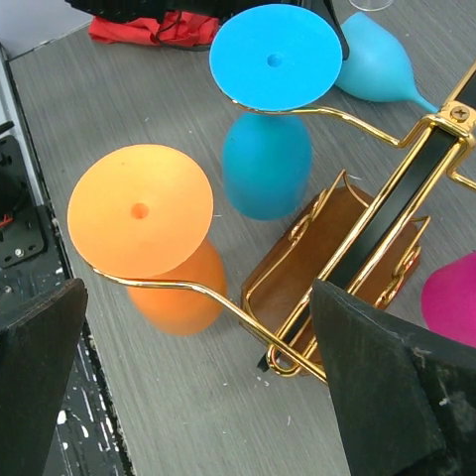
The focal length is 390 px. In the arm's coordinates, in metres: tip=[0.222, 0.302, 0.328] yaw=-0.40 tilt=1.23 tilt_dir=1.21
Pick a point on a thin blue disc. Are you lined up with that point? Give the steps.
Thin blue disc: pixel (277, 54)
Going straight down, the gripper lands at: (233, 354)
Offset right in the picture: about 0.042 m
Offset up in the picture: about 0.146 m
Picture right, in the arm's axes = (cos(yaw), sin(yaw)) = (cos(-0.40), sin(-0.40)) = (0.921, -0.389)
Picture up, in the arm's axes = (-sin(yaw), cos(yaw)) = (0.389, 0.921)
Move = offset right * picture right + offset up * picture up = 0.042 * (0.921, -0.389) + 0.146 * (0.389, 0.921) = (0.095, 0.118) m
Goal = tip + move = (0.222, 0.302) + (0.095, 0.118) = (0.317, 0.420) m
Length of the move = sqrt(0.095^2 + 0.118^2) = 0.151 m
Lined up (within 0.02 m)? 0.151 >= 0.02, so no
